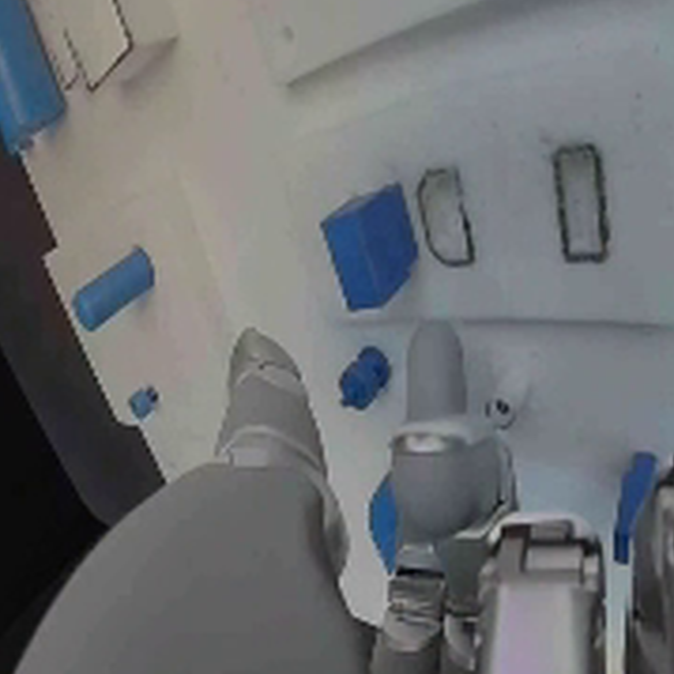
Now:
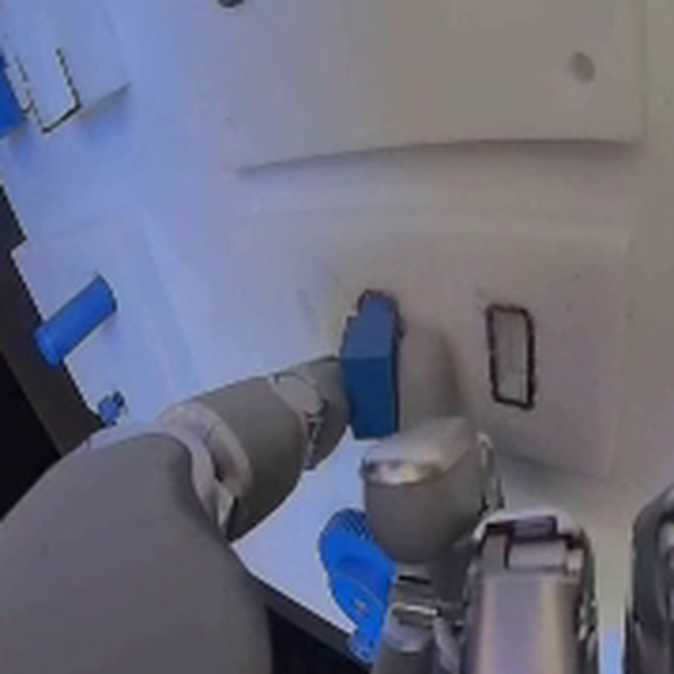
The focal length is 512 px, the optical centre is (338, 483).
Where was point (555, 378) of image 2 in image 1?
[627, 217]
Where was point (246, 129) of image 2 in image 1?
[301, 33]
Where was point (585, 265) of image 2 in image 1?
[644, 84]
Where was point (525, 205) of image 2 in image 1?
[579, 47]
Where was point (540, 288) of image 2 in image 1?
[604, 116]
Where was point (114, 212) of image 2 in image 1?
[155, 176]
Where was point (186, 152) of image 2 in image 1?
[235, 86]
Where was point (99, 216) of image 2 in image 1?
[138, 186]
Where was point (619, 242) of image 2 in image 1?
[671, 60]
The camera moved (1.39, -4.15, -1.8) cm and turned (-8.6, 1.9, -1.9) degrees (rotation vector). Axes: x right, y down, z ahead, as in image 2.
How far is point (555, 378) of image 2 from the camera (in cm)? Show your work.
In image 1: (627, 217)
Lens distortion: too large to triangulate
Depth by eye ≈ 11.1 cm
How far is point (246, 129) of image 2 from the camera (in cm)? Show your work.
In image 1: (301, 33)
Lens distortion: too large to triangulate
Depth by eye ≈ 12.1 cm
